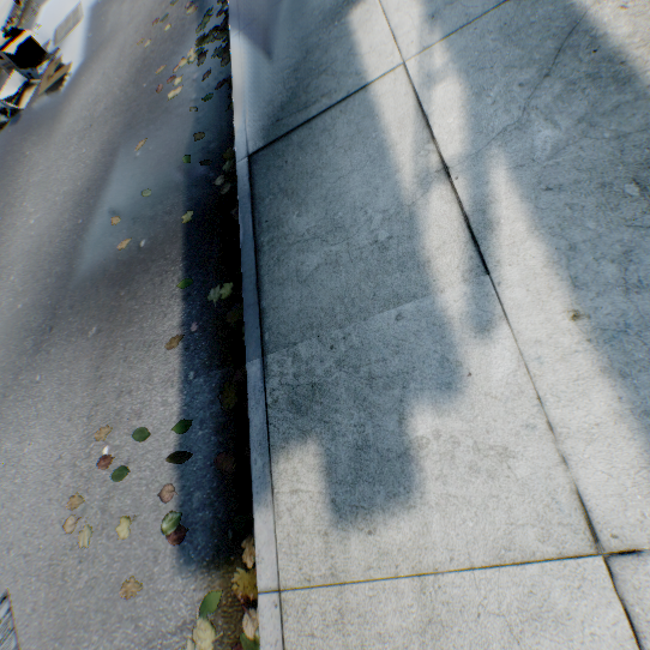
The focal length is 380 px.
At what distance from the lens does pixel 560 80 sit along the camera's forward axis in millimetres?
1983

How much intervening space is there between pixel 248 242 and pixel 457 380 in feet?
5.73

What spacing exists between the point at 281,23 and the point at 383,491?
13.5 feet

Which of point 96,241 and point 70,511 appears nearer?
point 70,511

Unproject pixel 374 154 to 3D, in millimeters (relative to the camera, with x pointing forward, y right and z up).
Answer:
(2451, 324, 1102)

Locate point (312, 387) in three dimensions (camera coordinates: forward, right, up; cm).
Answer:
(208, -6, -34)

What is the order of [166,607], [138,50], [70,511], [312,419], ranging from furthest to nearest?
[138,50], [70,511], [166,607], [312,419]

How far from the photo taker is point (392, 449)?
1762 mm

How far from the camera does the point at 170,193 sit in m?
3.89

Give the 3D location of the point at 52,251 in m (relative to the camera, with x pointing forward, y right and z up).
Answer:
(4.74, -3.27, 0.89)

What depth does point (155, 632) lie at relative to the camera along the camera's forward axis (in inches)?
89.4

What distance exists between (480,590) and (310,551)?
75cm

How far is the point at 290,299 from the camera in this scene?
2.37 m

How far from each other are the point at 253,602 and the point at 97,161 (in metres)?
5.30

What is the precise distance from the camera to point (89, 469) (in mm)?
3043

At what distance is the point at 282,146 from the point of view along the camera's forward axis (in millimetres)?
2945

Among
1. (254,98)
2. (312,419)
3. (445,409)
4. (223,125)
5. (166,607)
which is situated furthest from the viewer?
(223,125)

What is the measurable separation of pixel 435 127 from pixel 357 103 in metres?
0.71

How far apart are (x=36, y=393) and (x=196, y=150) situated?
9.31ft

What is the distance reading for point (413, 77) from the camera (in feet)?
8.28

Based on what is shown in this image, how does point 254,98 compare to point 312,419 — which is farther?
point 254,98

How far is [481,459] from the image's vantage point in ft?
5.15

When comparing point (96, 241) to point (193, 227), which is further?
point (96, 241)
